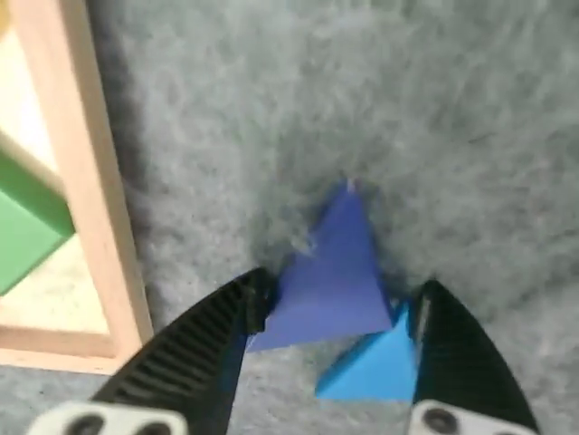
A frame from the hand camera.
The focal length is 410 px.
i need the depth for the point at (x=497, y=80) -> About 3.1 inches
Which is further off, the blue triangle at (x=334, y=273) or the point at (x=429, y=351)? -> The blue triangle at (x=334, y=273)
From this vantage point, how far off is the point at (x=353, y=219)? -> About 4.0 inches
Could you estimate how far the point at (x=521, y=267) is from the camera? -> About 4.2 inches
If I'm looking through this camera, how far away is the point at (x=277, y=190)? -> About 3.9 inches
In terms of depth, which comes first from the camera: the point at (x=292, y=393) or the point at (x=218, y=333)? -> The point at (x=218, y=333)
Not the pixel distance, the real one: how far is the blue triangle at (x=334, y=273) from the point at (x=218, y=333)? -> About 1.4 inches
